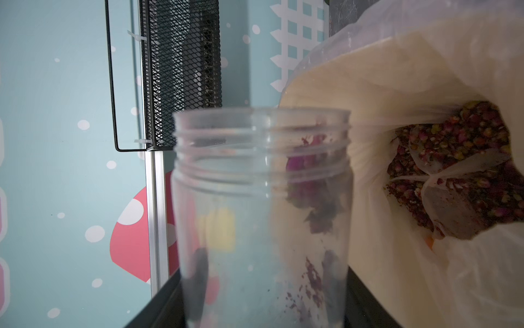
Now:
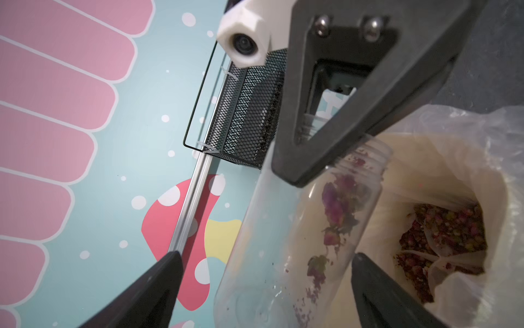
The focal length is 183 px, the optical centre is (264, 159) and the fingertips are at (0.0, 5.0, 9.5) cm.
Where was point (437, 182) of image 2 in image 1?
[421, 98]
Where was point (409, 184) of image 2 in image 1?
[389, 109]
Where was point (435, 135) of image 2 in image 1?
[432, 24]
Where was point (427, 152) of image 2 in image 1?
[414, 60]
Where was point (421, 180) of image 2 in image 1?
[403, 101]
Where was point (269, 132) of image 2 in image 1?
[213, 101]
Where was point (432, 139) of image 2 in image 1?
[427, 33]
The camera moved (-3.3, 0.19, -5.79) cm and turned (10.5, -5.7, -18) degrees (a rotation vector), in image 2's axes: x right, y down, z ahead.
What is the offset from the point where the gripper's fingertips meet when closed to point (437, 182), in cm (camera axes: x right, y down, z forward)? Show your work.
Match in image 1: (421, 98)
Lens distortion: small
Corrected for the turn = (421, 98) rotated by (-10.5, 5.7, 18) degrees = (459, 186)
Shift in x = 459 - 437 = 22 px
Pixels from centre = 459 - 264 = 195 px
Depth = (focal length × move right - pixels from centre × move ahead) / shift = (183 × (-3.3) - 195 × (-5.79)) / 22 = (-603.9 - (-1129.05)) / 22 = 525.15 / 22 = 23.9 cm
Right of the camera = (x - centre x) × depth / focal length = (437 - 264) × 23.9 / 183 = 22.6 cm
Down from the camera = (y - centre y) × depth / focal length = (182 - 159) × 23.9 / 183 = 3.0 cm
From the fingertips = (right, down, depth) - fingertips = (22.6, 3.0, 23.9) - (0.0, 5.0, 9.5) = (22.6, -2.0, 14.4) cm
Between the fingers? no
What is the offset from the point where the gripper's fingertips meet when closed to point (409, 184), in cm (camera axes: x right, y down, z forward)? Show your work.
Match in image 1: (389, 109)
Lens distortion: small
Corrected for the turn = (389, 109) rotated by (-10.5, 5.7, 18) degrees = (420, 187)
Shift in x = 420 - 409 = 11 px
Pixels from centre = 420 - 264 = 156 px
Depth = (focal length × move right - pixels from centre × move ahead) / shift = (183 × (-3.3) - 156 × (-5.79)) / 11 = (-603.9 - (-903.24)) / 11 = 299.34 / 11 = 27.2 cm
Right of the camera = (x - centre x) × depth / focal length = (409 - 264) × 27.2 / 183 = 21.6 cm
Down from the camera = (y - centre y) × depth / focal length = (184 - 159) × 27.2 / 183 = 3.7 cm
From the fingertips = (right, down, depth) - fingertips = (21.6, 3.7, 27.2) - (0.0, 5.0, 9.5) = (21.6, -1.3, 17.7) cm
Between the fingers? no
